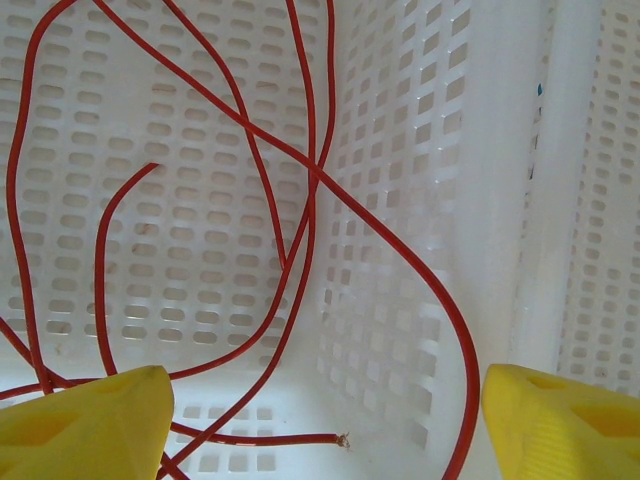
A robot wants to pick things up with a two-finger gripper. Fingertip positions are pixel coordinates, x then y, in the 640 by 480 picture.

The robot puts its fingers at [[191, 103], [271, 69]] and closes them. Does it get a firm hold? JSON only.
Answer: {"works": true}

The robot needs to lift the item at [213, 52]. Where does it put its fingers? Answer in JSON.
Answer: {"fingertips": [[202, 89], [252, 68]]}

